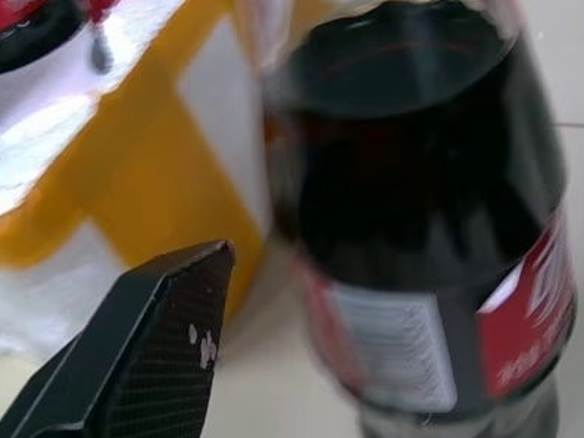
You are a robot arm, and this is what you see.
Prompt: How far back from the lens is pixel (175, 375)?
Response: 0.076 m.

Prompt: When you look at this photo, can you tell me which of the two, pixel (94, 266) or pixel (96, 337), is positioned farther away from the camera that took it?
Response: Pixel (94, 266).

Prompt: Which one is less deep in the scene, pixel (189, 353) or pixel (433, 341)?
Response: Pixel (189, 353).

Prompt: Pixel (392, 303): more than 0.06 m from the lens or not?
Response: Yes.

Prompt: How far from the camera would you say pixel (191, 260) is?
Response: 0.086 m.

